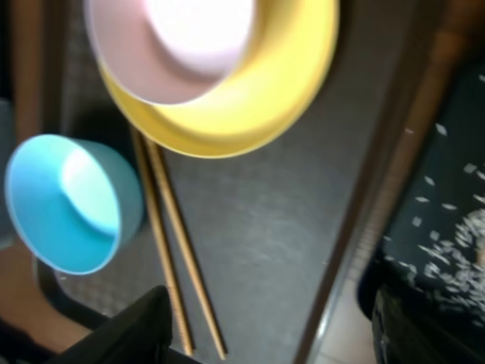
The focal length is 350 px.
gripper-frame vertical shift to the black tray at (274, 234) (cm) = 7.8 down
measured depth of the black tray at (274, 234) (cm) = 28.0
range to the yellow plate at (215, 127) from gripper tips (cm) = 19.8
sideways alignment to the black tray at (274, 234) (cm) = 0.4 to the right
